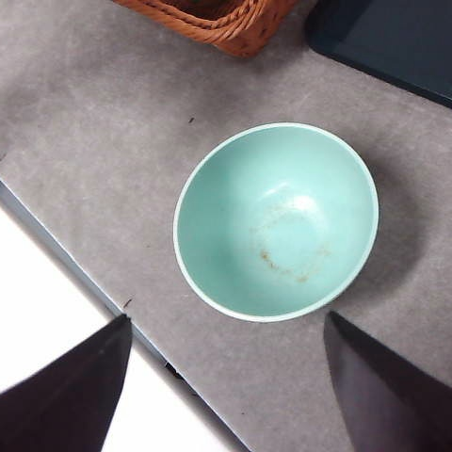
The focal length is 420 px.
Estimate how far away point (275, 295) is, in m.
0.27
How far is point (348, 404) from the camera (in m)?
0.10
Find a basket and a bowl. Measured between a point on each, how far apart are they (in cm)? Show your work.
Basket: pixel (235, 25), depth: about 29.0 cm
Bowl: pixel (276, 228), depth: about 29.8 cm
Gap in the image plane: about 14.1 cm
Depth gap = 29.8 - 29.0 = 0.8 cm
Total distance = sqrt(gap in the image plane^2 + depth gap^2) = sqrt(14.1^2 + 0.8^2) = 14.1 cm
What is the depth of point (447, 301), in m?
0.25
